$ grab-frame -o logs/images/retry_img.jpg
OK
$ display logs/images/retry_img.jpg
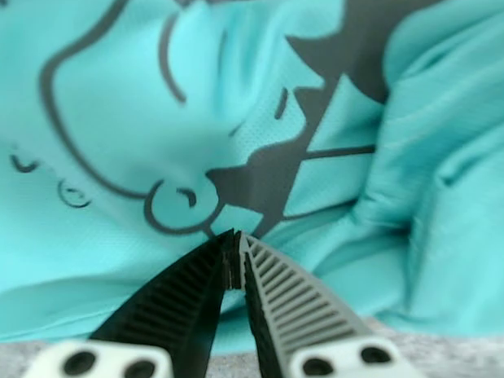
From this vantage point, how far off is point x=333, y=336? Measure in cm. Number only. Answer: 8.2
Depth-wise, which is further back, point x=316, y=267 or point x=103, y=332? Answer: point x=316, y=267
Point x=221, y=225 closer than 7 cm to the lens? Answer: No
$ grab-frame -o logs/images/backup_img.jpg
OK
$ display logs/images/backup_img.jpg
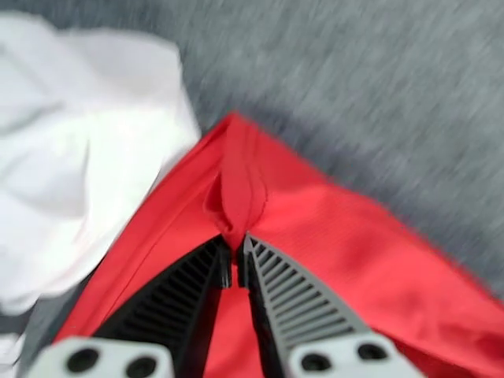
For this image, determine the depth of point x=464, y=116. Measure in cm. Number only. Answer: 19.1
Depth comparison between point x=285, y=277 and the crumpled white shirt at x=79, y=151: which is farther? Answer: crumpled white shirt at x=79, y=151
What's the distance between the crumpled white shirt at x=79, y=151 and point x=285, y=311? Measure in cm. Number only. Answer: 12.6
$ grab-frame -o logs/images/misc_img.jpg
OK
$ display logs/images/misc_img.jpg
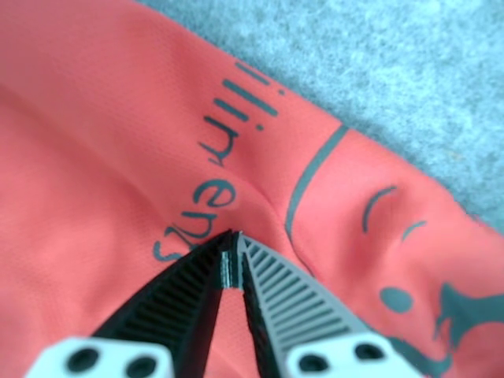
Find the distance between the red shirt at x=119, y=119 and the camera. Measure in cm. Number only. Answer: 11.4
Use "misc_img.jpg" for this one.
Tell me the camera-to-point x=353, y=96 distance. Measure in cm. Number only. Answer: 11.8
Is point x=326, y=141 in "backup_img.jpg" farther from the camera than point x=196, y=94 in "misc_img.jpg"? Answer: Yes
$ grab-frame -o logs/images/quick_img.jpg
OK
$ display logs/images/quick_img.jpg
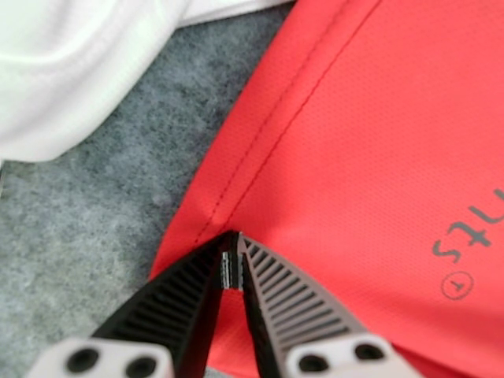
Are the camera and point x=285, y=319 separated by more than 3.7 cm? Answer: Yes
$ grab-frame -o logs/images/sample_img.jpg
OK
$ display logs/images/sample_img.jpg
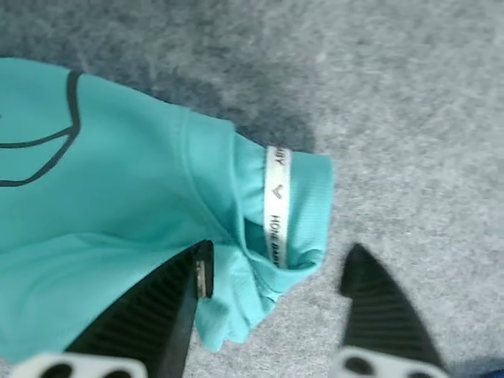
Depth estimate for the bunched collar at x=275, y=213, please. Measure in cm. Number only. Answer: 13.6
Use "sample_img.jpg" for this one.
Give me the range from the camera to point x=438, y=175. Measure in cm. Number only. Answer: 17.7
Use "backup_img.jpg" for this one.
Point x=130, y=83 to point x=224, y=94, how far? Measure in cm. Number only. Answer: 4.5
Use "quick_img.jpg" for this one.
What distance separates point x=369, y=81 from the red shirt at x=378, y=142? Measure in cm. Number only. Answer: 2.0
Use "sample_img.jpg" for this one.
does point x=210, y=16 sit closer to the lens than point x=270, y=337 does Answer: Yes
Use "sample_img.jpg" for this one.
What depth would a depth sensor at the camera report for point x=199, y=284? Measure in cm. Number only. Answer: 11.5
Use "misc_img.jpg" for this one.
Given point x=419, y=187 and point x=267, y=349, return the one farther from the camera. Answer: point x=419, y=187
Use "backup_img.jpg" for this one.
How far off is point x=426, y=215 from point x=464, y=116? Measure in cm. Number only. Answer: 5.6
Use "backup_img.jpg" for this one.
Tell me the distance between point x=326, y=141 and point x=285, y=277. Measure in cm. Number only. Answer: 10.4
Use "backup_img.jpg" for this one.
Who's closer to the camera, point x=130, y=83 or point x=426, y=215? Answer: point x=130, y=83
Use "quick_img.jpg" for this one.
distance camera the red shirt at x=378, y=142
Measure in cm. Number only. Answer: 11.9
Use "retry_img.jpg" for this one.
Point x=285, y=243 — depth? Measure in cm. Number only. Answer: 13.7
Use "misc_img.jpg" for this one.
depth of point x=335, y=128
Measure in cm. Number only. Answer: 11.6
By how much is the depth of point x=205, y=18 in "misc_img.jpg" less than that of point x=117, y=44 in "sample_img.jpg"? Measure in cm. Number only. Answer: 4.1
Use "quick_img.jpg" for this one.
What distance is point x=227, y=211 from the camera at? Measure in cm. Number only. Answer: 12.7
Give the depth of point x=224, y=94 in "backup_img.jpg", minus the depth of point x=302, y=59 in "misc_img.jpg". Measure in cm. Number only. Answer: 6.5
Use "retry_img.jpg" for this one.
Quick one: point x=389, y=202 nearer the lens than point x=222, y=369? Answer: Yes
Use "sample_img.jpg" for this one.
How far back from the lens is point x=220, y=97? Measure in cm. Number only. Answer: 16.1
